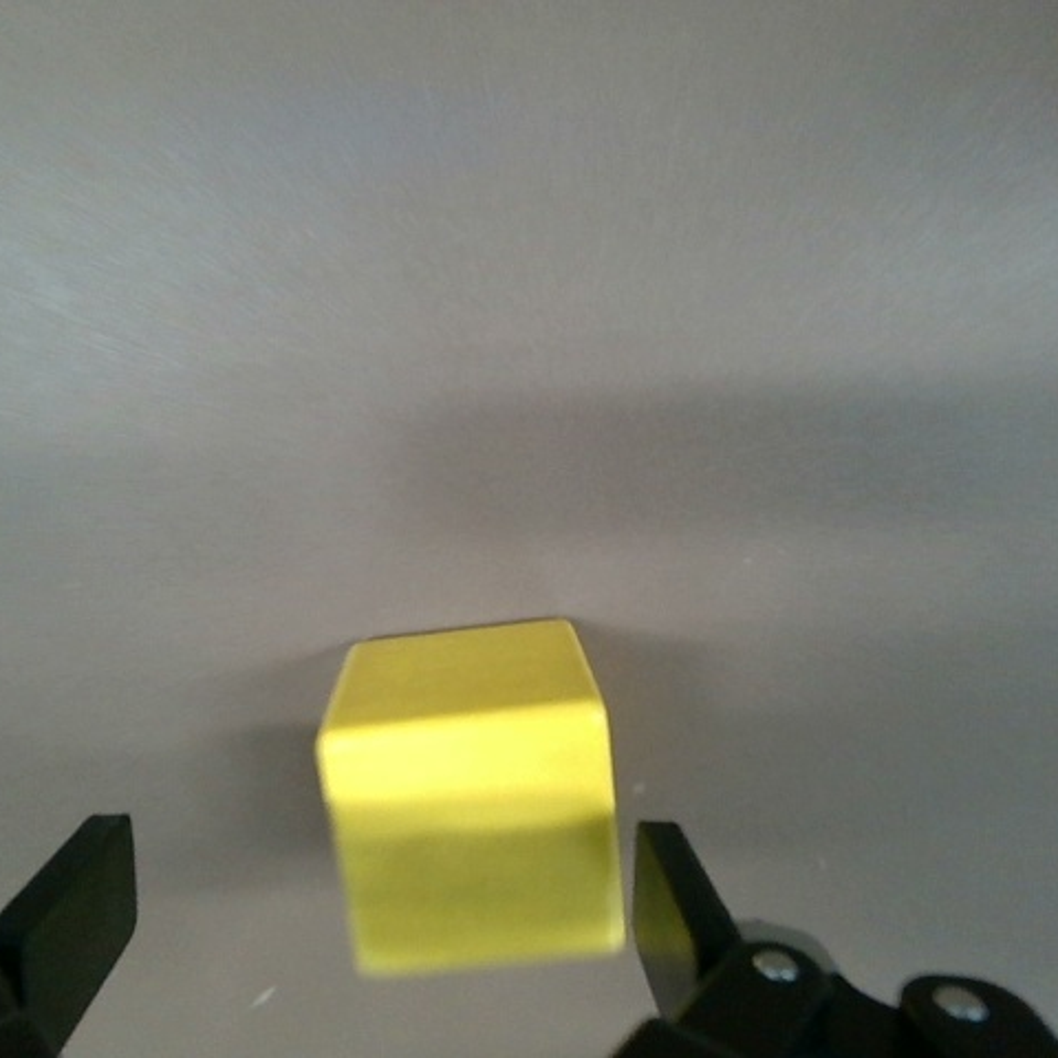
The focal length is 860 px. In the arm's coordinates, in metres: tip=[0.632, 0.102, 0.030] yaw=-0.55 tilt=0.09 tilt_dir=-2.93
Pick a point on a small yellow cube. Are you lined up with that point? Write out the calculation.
Small yellow cube: at (470, 821)
Going straight down, the gripper lands at: (392, 842)
Gap right in the picture ≈ 0.016 m
Gap up in the picture ≈ 0.011 m
Picture right, in the arm's axes = (cos(yaw), sin(yaw)) = (cos(-0.55), sin(-0.55)) = (0.853, -0.523)
Picture up, in the arm's axes = (-sin(yaw), cos(yaw)) = (0.523, 0.853)
Move = gap right · picture right + gap up · picture up = 0.016 · (0.853, -0.523) + 0.011 · (0.523, 0.853) = (0.019, 0.001) m
Target = tip + move = (0.632, 0.102) + (0.019, 0.001) = (0.651, 0.103) m
Length of the move = √(0.019² + 0.001²) = 0.019 m
Lined up (within 0.02 m)? 0.019 < 0.02, so yes
